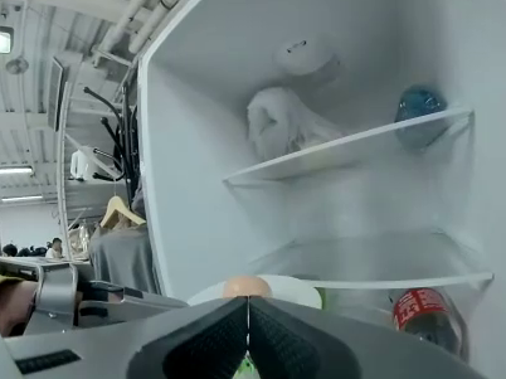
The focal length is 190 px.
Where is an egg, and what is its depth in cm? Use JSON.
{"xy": [243, 285], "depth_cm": 19.1}
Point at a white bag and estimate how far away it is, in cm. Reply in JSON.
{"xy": [282, 126], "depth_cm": 39.4}
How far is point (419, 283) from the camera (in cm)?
17.8
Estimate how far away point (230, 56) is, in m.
0.288
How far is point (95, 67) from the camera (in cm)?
115.9
